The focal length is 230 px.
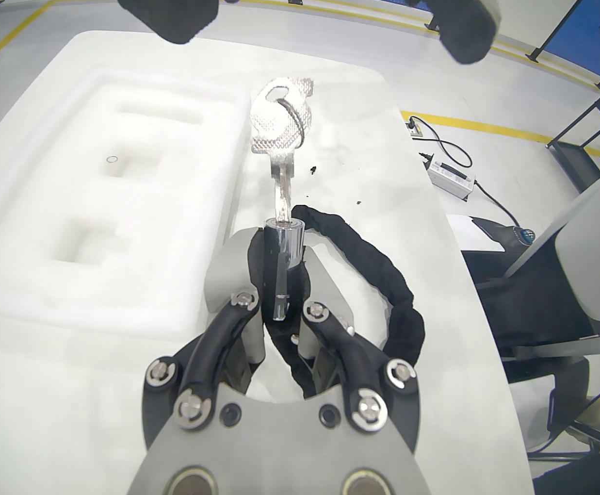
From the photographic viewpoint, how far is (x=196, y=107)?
26.9cm

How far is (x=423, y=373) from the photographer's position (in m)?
0.216

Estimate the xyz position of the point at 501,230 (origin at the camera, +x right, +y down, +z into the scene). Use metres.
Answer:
(0.575, -0.048, 0.672)

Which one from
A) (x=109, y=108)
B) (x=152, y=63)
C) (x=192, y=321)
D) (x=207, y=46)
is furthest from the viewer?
(x=207, y=46)

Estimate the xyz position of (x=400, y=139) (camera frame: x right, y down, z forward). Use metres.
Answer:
(0.165, -0.178, 0.388)

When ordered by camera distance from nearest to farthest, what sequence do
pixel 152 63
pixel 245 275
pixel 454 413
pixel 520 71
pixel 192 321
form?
pixel 245 275, pixel 192 321, pixel 454 413, pixel 152 63, pixel 520 71

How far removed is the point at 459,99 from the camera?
1811 millimetres

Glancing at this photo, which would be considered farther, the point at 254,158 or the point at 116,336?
the point at 254,158

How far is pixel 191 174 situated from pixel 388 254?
0.229 metres

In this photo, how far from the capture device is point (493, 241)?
0.632m

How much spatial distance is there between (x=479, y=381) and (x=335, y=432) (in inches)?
10.00

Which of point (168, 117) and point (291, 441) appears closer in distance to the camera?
point (291, 441)

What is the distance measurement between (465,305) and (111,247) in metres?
0.355

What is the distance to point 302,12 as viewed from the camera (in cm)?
208.9

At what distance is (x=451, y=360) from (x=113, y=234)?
332 mm

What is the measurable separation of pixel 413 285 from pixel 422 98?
6.467 ft

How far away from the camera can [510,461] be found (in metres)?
0.194

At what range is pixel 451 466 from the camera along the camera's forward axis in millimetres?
184

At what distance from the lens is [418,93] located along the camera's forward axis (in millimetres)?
1716

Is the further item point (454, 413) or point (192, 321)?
point (454, 413)

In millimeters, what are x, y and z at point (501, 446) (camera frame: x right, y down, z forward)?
(186, 182, 199)

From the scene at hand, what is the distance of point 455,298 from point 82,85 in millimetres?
491

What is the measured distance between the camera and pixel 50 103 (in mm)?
260
